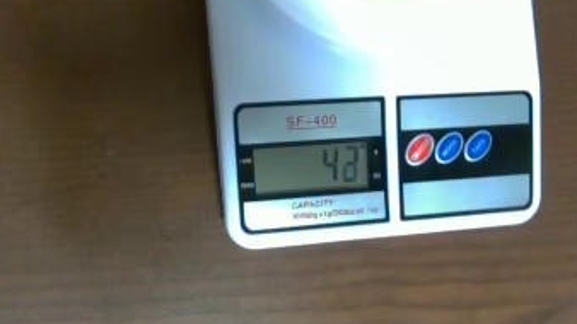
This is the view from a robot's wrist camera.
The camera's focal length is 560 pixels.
Query: Is the display near (323, 167)'s width bigger than 3 centimetres?
Result: no
Query: How long would the display near (323, 167) be if I held it up to a ruler? In centimetres, please. A rough figure will do. Tell me briefly.
Result: I'd put the display near (323, 167) at 5 centimetres.
